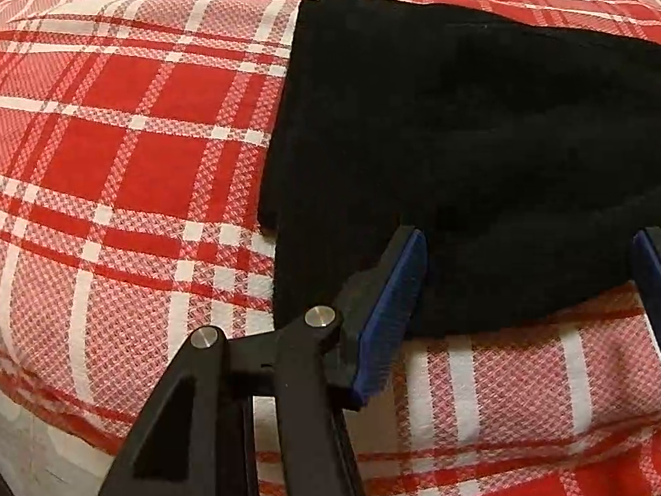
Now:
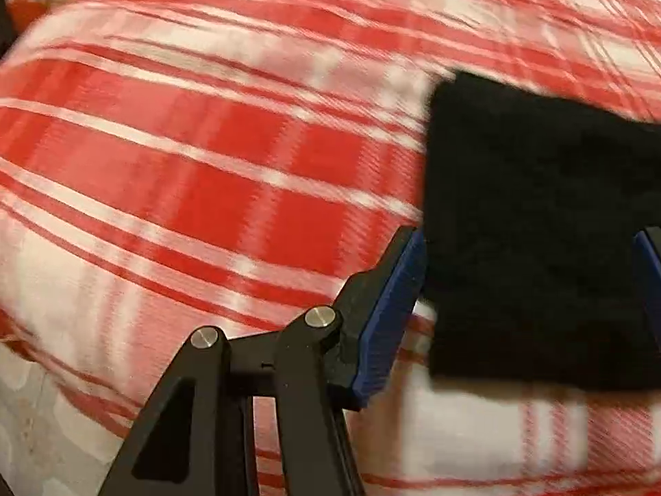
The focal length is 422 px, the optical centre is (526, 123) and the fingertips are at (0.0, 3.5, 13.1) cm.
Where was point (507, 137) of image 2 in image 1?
[382, 50]
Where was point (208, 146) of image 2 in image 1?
[82, 101]
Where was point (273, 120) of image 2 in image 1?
[145, 66]
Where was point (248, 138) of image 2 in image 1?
[119, 87]
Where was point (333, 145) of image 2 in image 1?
[198, 82]
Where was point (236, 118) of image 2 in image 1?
[110, 70]
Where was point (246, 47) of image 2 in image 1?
[131, 3]
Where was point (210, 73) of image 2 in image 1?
[96, 34]
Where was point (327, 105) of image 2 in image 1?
[198, 45]
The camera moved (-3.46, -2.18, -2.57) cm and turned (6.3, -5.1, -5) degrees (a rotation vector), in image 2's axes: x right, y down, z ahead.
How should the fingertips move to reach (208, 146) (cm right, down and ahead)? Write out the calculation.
Same point in image 1: (82, 101)
Lens distortion: too large to triangulate
Depth by eye ~ 13.7 cm
Right of the camera ~ -13.1 cm
Down from the camera ~ 0.9 cm
From the fingertips = (right, down, depth) - fingertips = (-13.1, 0.9, 13.7) - (0.0, 3.5, 13.1) = (-13.1, -2.6, 0.6) cm
Is that point where the fingertips would close? no
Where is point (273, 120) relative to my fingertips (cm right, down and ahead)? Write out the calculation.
Same point in image 1: (145, 66)
Lens distortion: too large to triangulate
Depth by eye ~ 16.4 cm
Right of the camera ~ -11.3 cm
Down from the camera ~ -0.1 cm
From the fingertips = (right, down, depth) - fingertips = (-11.3, -0.1, 16.4) - (0.0, 3.5, 13.1) = (-11.3, -3.6, 3.3) cm
Is that point where the fingertips would close? no
